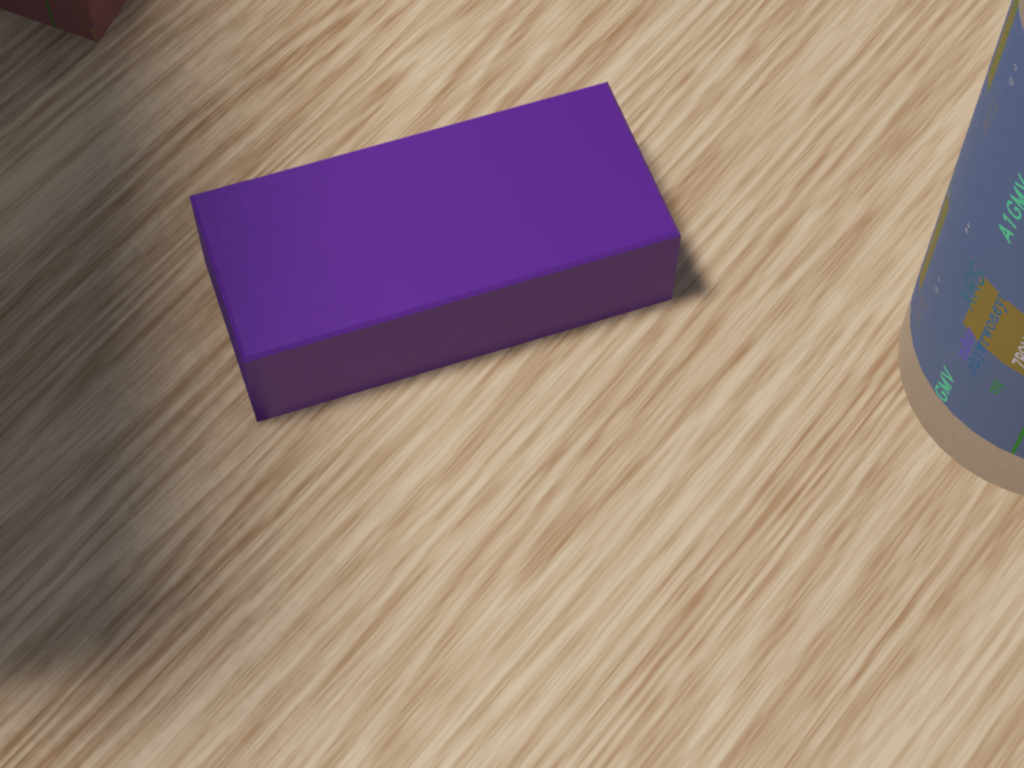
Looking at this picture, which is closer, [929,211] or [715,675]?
[715,675]

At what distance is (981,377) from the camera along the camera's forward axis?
0.397 metres

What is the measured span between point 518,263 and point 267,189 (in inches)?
2.32

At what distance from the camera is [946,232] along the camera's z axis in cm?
39.1

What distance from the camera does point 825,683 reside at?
400 mm

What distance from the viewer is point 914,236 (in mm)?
456

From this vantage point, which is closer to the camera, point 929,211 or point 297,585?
point 297,585

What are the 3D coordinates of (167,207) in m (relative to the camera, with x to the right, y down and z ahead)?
(-0.082, -0.042, 0.459)

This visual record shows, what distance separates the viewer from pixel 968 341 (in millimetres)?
394

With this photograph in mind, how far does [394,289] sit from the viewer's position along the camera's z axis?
41.5cm

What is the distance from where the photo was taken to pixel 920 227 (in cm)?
45.7

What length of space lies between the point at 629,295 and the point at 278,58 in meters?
0.114

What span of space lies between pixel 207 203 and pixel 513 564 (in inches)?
4.10

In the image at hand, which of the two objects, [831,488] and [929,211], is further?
[929,211]

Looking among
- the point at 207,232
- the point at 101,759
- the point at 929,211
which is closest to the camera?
the point at 101,759

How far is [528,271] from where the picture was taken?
0.418 m

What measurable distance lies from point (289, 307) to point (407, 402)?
3.7 centimetres

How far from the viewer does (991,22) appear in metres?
0.489

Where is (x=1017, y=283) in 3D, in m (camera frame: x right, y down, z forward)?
(0.096, -0.019, 0.368)

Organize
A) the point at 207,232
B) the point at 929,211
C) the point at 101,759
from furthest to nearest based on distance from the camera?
the point at 929,211 > the point at 207,232 > the point at 101,759

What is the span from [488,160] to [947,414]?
0.115 metres

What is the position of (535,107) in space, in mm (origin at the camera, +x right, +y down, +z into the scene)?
(5, -63, 440)

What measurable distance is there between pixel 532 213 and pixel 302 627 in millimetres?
103
